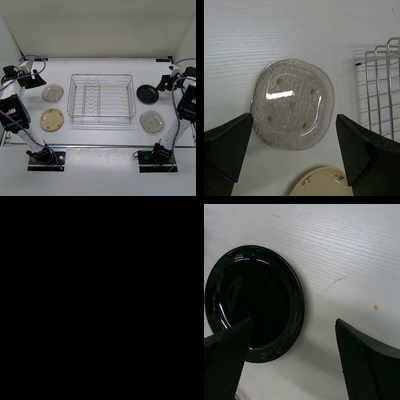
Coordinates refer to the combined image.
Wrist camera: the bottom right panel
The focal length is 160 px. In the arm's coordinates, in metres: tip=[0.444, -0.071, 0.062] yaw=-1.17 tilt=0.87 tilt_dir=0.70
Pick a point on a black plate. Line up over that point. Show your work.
Black plate: pixel (254, 302)
Spot straight below the gripper: (305, 316)
Gap right in the picture ≈ -0.077 m
Gap up in the picture ≈ 0.014 m
Picture right, in the arm's axes = (cos(yaw), sin(yaw)) = (cos(-1.17), sin(-1.17)) = (0.390, -0.921)
Picture up, in the arm's axes = (-sin(yaw), cos(yaw)) = (0.921, 0.390)
Move = gap right · picture right + gap up · picture up = -0.077 · (0.390, -0.921) + 0.014 · (0.921, 0.390) = (-0.017, 0.076) m
New position = tip + move = (0.444, -0.071) + (-0.017, 0.076) = (0.427, 0.005) m
Length of the move = √((-0.017)² + 0.076²) = 0.078 m
Lined up before the move (within 0.02 m)? 0.078 ≥ 0.02, so no
